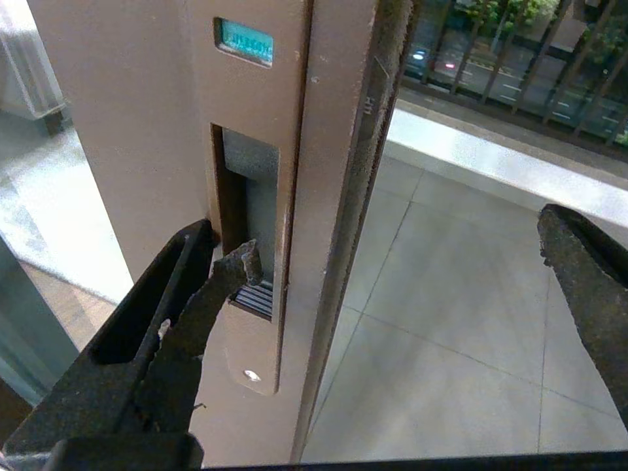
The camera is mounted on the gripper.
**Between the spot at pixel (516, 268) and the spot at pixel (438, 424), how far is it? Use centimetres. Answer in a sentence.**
A string stretched from the spot at pixel (438, 424) to the spot at pixel (516, 268) would measure 64.2 centimetres.

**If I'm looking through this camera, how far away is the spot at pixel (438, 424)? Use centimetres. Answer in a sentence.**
Seen from the camera, the spot at pixel (438, 424) lies at a depth of 110.4 centimetres.

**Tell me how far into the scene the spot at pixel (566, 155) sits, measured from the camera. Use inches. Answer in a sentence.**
Seen from the camera, the spot at pixel (566, 155) lies at a depth of 61.8 inches.

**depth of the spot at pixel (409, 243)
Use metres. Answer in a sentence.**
The spot at pixel (409, 243) has a depth from the camera of 1.467 metres.

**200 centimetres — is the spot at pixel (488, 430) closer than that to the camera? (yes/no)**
Yes

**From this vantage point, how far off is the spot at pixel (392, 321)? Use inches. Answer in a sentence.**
The spot at pixel (392, 321) has a depth from the camera of 50.1 inches.

